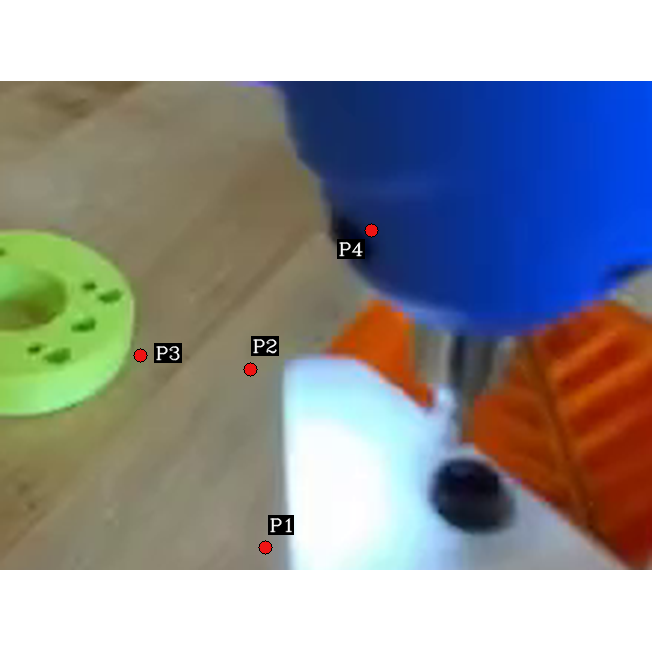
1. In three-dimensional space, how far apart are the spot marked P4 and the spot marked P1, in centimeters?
~26.4 cm.
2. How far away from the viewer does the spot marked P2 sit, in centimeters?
~42.4 cm.
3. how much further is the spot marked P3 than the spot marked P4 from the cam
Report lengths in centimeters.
~30.8 cm.
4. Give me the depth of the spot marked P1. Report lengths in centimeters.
~36.1 cm.
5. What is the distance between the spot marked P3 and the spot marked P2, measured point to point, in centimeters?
~4.3 cm.
